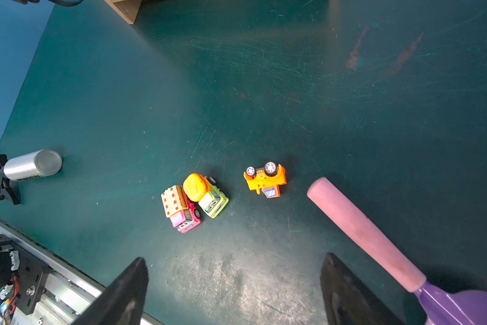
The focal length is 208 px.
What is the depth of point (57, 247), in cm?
36.5
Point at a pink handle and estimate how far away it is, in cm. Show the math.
Pixel: (364, 231)
Opposite edges: (358, 244), (375, 226)
Size in the image = sqrt((375 - 358)**2 + (244 - 226)**2) = 25 px
True size ~ 2.1 cm
Distance from the camera = focal length * true size / size in the image = 208 * 2.1 / 25 = 17.5 cm
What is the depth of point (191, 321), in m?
0.245
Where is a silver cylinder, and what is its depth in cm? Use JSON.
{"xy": [33, 165], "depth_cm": 37.5}
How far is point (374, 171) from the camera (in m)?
0.210
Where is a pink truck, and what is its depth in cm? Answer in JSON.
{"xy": [182, 210], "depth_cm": 25.0}
